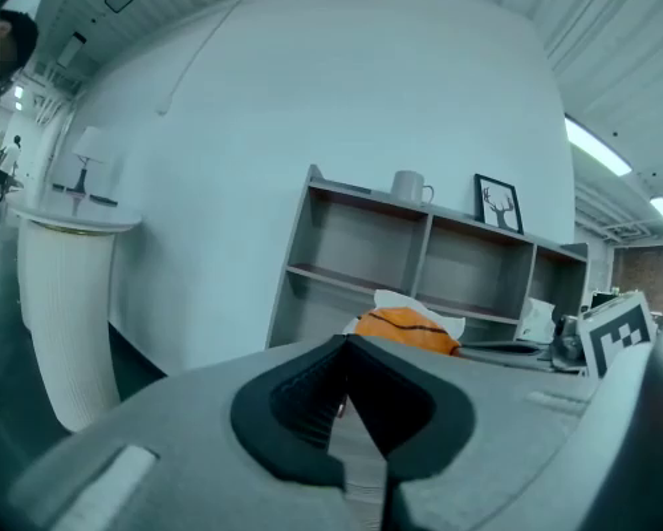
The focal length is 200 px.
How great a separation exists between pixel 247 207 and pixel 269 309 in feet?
1.131

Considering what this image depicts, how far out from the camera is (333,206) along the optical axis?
0.586 metres

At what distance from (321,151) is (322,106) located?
0.625 ft

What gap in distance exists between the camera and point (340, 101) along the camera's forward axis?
56.6 cm

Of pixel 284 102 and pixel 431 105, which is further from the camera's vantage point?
pixel 284 102

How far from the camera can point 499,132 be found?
469 mm

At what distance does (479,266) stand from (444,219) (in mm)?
227

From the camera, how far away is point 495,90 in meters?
0.451

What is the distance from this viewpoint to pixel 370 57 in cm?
53.5

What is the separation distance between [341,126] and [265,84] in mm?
421

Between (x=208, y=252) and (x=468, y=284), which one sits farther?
(x=208, y=252)

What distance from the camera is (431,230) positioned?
535 mm

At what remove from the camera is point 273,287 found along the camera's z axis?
629mm

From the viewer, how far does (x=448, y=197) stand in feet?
1.712

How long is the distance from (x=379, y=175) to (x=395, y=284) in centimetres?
33.3

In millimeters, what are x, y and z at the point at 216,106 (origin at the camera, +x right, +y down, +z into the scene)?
(-525, -671, 660)

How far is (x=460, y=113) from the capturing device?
492 millimetres

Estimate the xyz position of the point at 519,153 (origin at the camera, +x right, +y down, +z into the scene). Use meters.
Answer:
(0.661, -0.381, 0.460)

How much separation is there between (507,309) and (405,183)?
45.5 centimetres

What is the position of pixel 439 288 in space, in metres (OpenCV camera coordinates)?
(0.315, 0.075, 0.540)

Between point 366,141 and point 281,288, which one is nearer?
point 281,288
